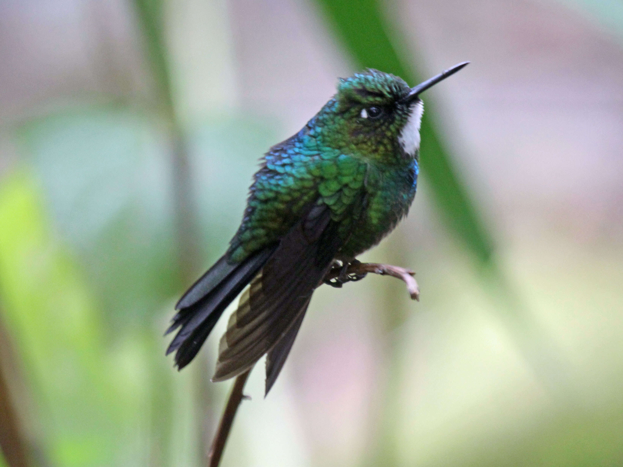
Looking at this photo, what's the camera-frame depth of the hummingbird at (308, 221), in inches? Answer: 8.7 inches
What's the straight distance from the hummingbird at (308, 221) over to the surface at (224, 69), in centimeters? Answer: 10.0 centimeters
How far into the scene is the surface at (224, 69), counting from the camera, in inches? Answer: 11.9 inches
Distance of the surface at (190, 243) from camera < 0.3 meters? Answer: yes
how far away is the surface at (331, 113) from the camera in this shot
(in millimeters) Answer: 243 millimeters
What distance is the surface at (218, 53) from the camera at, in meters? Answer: 0.298 meters
